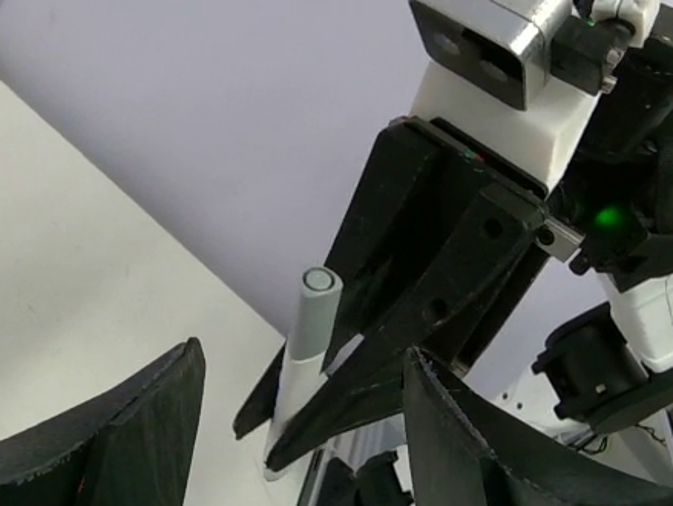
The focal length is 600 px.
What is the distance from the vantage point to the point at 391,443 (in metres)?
0.914

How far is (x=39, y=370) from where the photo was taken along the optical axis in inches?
22.56

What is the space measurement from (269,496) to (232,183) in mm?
426

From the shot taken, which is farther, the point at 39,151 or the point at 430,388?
the point at 39,151

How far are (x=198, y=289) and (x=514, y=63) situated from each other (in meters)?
0.704

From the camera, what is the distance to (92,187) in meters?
0.802

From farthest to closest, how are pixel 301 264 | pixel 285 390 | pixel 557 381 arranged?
pixel 301 264, pixel 557 381, pixel 285 390

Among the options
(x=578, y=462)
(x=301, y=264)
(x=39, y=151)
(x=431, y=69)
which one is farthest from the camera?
(x=301, y=264)

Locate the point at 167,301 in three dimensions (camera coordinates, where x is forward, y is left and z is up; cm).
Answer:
(76.7, 21.7, -6.2)

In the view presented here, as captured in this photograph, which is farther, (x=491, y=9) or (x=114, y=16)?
(x=114, y=16)

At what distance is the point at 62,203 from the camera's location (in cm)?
74.0

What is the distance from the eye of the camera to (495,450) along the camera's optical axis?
8.3 cm

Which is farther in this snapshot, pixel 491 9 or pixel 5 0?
pixel 5 0

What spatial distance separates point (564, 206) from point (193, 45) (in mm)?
639

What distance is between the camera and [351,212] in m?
0.220

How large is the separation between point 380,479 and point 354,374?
18.98 inches

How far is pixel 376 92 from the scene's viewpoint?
0.773 metres

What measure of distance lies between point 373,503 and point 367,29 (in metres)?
0.553

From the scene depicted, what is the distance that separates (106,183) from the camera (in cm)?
82.7

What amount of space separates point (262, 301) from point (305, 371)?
2.463 feet

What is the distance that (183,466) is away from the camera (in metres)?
0.128

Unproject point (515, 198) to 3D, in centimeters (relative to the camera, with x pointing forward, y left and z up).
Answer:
(19.6, -5.8, 1.7)

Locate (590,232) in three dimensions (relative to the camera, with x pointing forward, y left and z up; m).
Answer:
(0.310, -0.130, 0.010)
